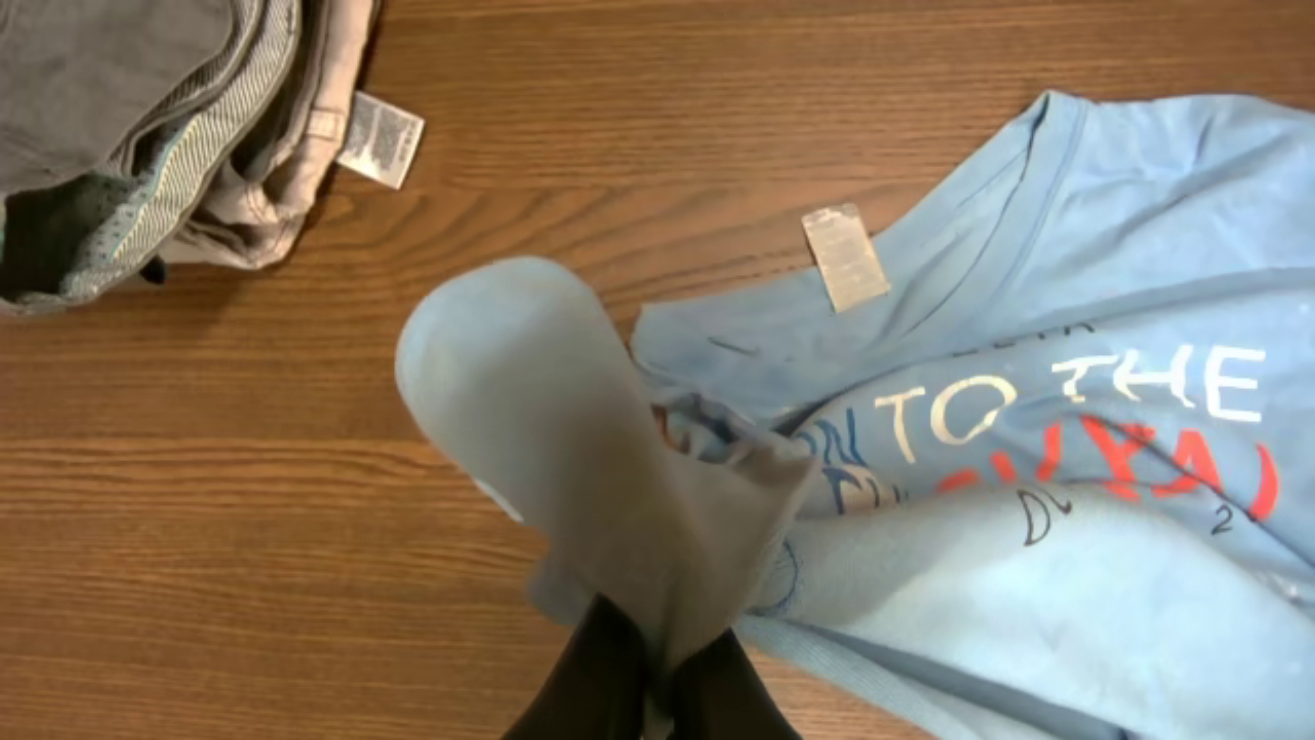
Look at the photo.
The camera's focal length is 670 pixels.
Ignore everything else; how wide is the small white tag at x=851, y=270? Tell me briefly.
=> Measured across, the small white tag at x=851, y=270 comes to 2.6cm.
What's the biggest dimension of the small white tag at x=851, y=270? Tell me briefly.
=> In real life, the small white tag at x=851, y=270 is about 4.7cm long.
distance camera the fabric at x=97, y=54
Tell me briefly.
=> Looking through the camera, the fabric at x=97, y=54 is about 26.8cm away.
